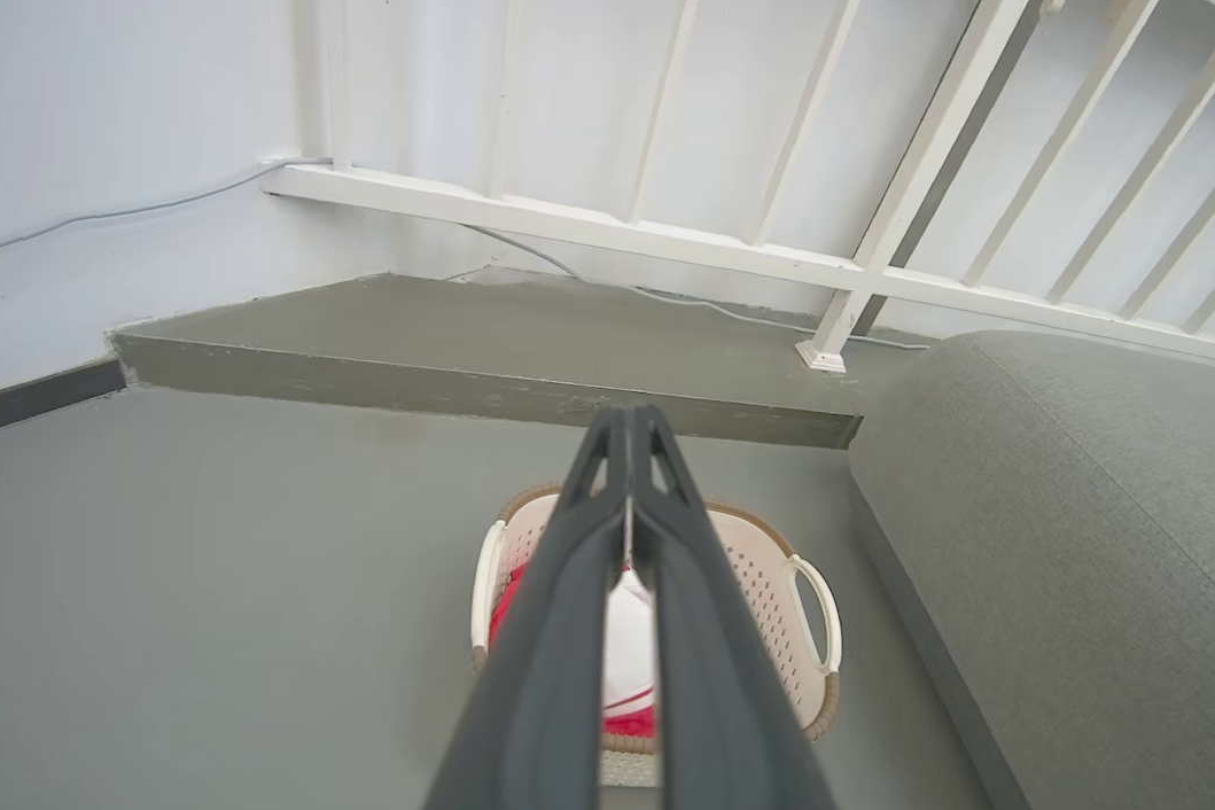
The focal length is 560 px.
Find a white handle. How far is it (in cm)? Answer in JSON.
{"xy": [801, 567], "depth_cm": 48.9}
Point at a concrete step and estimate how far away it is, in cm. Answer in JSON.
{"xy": [511, 345], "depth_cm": 77.9}
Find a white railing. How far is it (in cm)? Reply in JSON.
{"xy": [863, 277], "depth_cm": 84.3}
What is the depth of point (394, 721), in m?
0.440
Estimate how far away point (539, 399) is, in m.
0.744
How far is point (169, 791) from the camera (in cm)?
36.8
